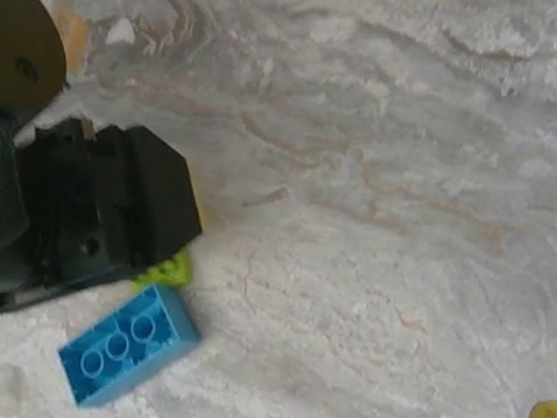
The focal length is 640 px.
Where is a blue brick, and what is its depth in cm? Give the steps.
Pixel: (150, 333)
Edges: (71, 386), (183, 308)
Size in the image = √((183 - 71)² + (386 - 308)²) = 136 px
Physical size ≈ 6.8 cm
Distance = focal length × physical size / size in the image = 640 × 6.8 / 136 = 32.0 cm
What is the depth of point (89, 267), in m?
0.229
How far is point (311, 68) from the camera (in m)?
0.323
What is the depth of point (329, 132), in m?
0.308
